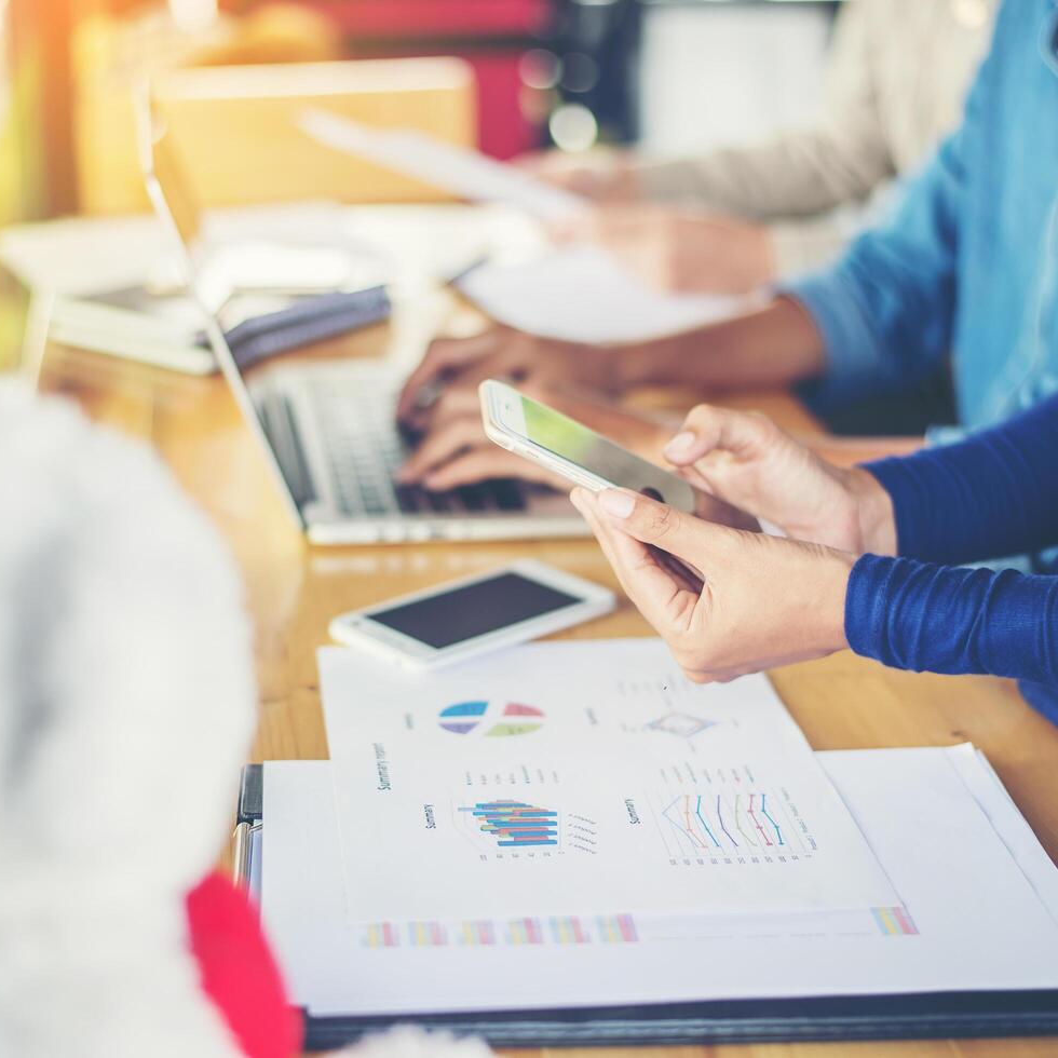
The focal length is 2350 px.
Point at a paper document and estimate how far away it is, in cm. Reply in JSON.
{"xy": [706, 955], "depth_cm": 82.5}
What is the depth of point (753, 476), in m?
1.083
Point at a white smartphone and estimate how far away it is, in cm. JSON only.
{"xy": [474, 614], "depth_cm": 105.8}
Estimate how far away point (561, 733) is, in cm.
95.5
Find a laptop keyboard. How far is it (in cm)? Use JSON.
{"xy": [383, 459], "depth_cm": 124.6}
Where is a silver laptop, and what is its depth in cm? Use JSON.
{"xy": [342, 424], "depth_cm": 129.2}
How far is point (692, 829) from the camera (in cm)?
88.8
